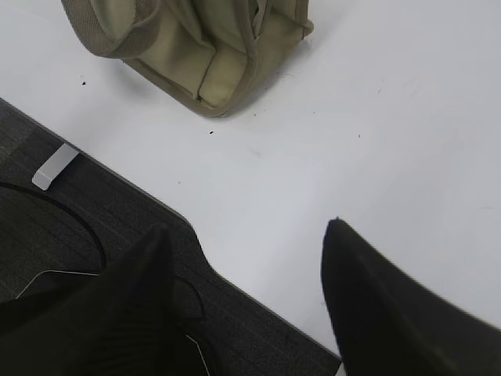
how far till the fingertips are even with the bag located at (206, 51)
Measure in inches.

about 10 inches

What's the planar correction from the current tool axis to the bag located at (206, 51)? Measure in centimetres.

3 centimetres to the left; 3 centimetres up

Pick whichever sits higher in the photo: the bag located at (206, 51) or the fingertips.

the bag located at (206, 51)

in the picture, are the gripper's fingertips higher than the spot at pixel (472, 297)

yes

